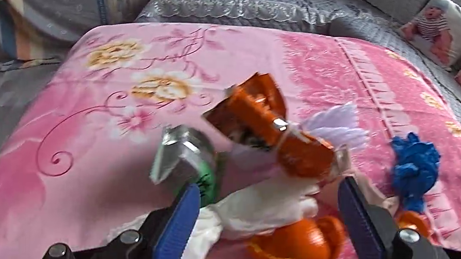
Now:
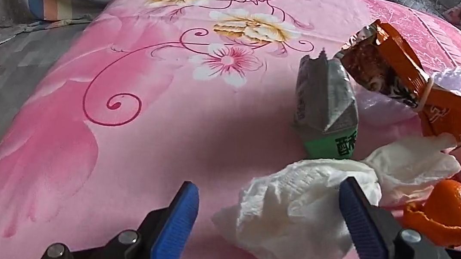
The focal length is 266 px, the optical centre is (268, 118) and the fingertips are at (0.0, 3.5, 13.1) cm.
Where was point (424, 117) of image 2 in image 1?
[283, 162]
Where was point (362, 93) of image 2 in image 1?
[229, 144]
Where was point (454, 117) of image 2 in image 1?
[305, 161]
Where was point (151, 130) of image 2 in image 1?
[77, 179]
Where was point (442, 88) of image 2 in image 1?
[295, 137]
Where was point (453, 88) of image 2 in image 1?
[334, 127]
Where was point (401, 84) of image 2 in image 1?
[258, 136]
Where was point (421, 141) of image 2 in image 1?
[273, 184]
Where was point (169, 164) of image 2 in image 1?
[87, 204]
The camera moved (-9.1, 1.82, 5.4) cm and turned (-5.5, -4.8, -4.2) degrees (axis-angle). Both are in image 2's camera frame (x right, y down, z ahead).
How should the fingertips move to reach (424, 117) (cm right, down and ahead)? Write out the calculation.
Same point in image 1: (283, 162)
Lens distortion: too large to triangulate
Depth ≈ 18.1 cm
Right of the camera ≈ 12.1 cm
Down from the camera ≈ 0.0 cm
Offset = (right, down, depth) − fingertips = (12.1, 0.0, 18.1) − (0.0, 3.5, 13.1) = (12.1, -3.5, 5.0) cm
Is that point where the fingertips would close? no
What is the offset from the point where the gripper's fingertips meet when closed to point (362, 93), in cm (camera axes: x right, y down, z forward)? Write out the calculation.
Same point in image 1: (229, 144)
Lens distortion: small
With the camera's turn undone = (229, 144) rotated by (5.5, 4.8, 4.2) degrees = (251, 116)
Shift in x = 251 − 362 = -111 px
Pixels from centre = 251 − 268 = -17 px
Depth = (focal length × move right − pixels from centre × move ahead) / shift = (266 × (-9.1) − (-17) × 5.4) / (-111) = (-2420.6 − (-91.8)) / (-111) = -2328.8 / (-111) = 21.0 cm
Right of the camera ≈ 7.8 cm
Down from the camera ≈ -2.0 cm
Offset = (right, down, depth) − fingertips = (7.8, -2.0, 21.0) − (0.0, 3.5, 13.1) = (7.8, -5.5, 7.9) cm
Is that point where the fingertips would close? no
